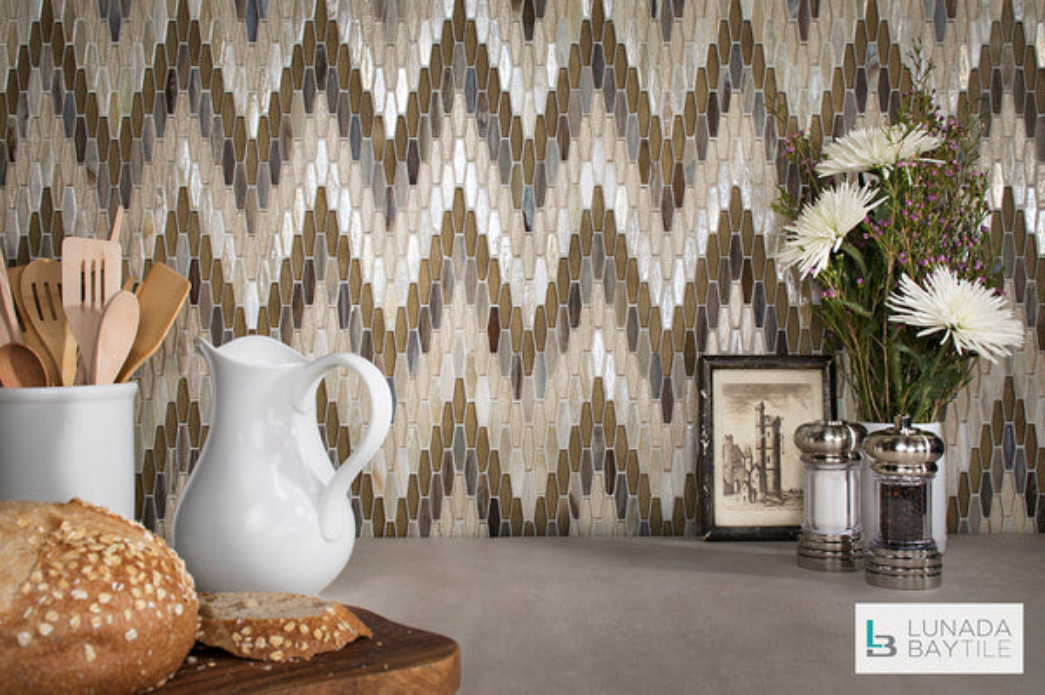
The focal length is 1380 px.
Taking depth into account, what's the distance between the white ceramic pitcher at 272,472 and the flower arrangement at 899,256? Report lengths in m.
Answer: distance from the white ceramic pitcher at 272,472 to the flower arrangement at 899,256 is roughly 0.61 meters
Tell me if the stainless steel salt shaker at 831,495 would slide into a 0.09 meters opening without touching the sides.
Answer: yes
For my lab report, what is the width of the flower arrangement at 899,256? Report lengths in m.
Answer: The flower arrangement at 899,256 measures 0.20 meters across.
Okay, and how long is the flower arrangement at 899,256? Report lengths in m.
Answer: Measured end to end, the flower arrangement at 899,256 is approximately 0.35 meters.
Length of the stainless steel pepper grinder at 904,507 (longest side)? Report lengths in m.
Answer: Based on the photo, the length of the stainless steel pepper grinder at 904,507 is estimated at 0.15 meters.
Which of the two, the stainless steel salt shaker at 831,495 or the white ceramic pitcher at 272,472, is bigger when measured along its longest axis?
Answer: The larger object between the stainless steel salt shaker at 831,495 and the white ceramic pitcher at 272,472 turns out to be the white ceramic pitcher.
